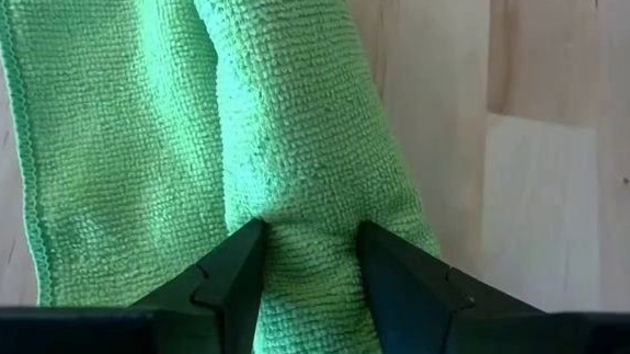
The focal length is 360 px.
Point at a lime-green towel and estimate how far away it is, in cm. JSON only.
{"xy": [201, 123], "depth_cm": 12.1}
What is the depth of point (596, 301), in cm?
12.3
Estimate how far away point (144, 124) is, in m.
0.12
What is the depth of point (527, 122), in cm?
13.0
